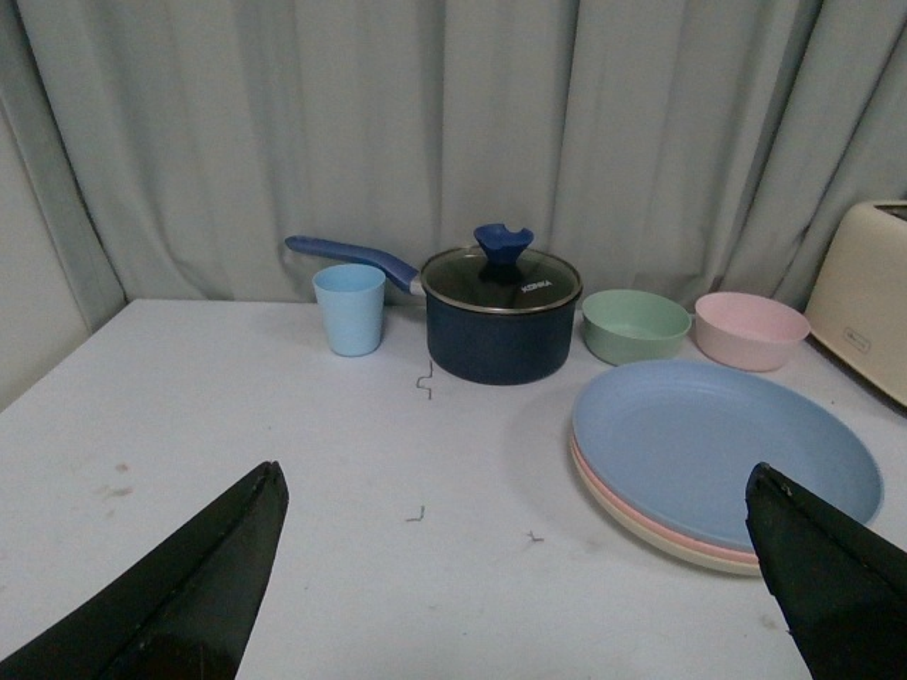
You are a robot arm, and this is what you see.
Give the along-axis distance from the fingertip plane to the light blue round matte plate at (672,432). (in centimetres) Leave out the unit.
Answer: 32.1
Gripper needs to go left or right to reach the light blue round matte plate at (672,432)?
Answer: right
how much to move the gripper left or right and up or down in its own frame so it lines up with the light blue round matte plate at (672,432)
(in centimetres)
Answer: right: 18.8, down: 24.8
